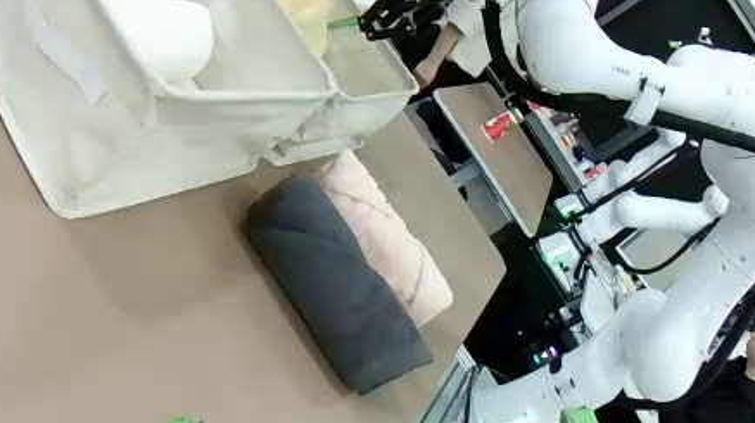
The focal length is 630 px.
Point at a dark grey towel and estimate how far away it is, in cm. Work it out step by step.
Position in the image: (349, 308)
Opposite edges: (270, 190), (395, 377)
Apparent size = sqrt((395 - 270)^2 + (377 - 190)^2) = 225 px
Real size: about 20.4 cm
Distance from the camera = focal length * real size / apparent size = 630 * 20.4 / 225 = 57.1 cm
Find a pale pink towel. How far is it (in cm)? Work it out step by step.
Position in the image: (396, 254)
Opposite edges: (327, 164), (439, 311)
Apparent size = sqrt((439 - 327)^2 + (311 - 164)^2) = 185 px
Real size: about 20.8 cm
Distance from the camera = focal length * real size / apparent size = 630 * 20.8 / 185 = 70.8 cm
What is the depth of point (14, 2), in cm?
38.8
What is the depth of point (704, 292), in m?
0.832
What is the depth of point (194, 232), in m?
0.532
